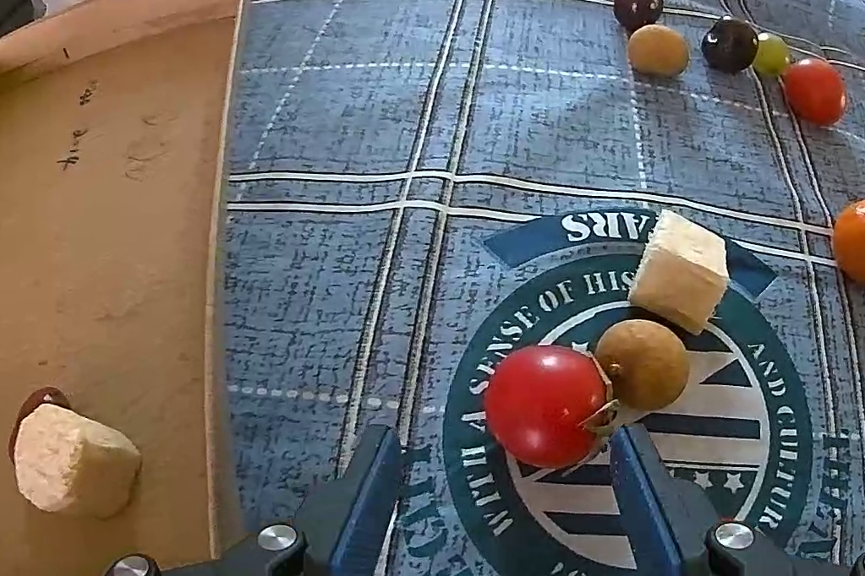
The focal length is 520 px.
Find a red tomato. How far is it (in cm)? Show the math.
Location: (541, 397)
Endpoints: (531, 465), (556, 345)
Size in pixels = sqrt((556 - 531)**2 + (465 - 345)**2) = 123 px
Real size ~ 3.1 cm
Distance = focal length * real size / size in pixels = 520 * 3.1 / 123 = 13.1 cm
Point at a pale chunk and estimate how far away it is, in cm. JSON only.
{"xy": [682, 271], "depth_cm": 14.4}
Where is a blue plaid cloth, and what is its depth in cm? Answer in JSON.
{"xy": [452, 160], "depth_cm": 19.2}
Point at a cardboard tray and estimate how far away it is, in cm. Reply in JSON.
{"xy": [105, 275], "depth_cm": 15.5}
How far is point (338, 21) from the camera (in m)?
0.238
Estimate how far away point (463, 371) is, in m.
0.154
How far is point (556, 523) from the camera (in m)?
0.135
